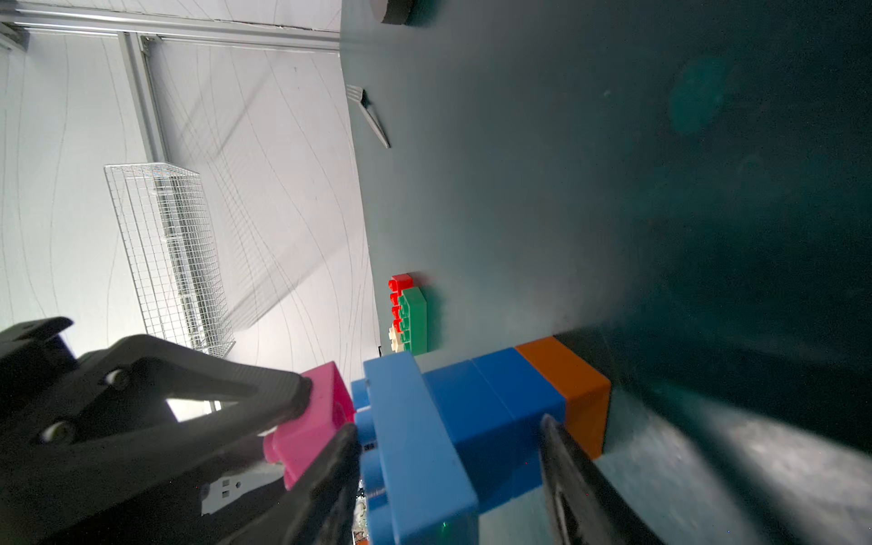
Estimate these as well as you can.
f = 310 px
Sliding the orange square brick @ [576, 383] straight sideways in the image until it meets the long light blue brick @ [411, 424], which direction would it travel: right or left?
A) right
B) left
B) left
Sweeping the gripper from the image's right edge toward its left edge, which object does it meet first, the orange square brick @ [576, 383] or the long light blue brick @ [411, 424]?
A) the orange square brick
B) the long light blue brick
A) the orange square brick
Would moving the gripper left in the camera's view bring it closer to the pink brick @ [321, 409]?
A) no
B) yes
B) yes
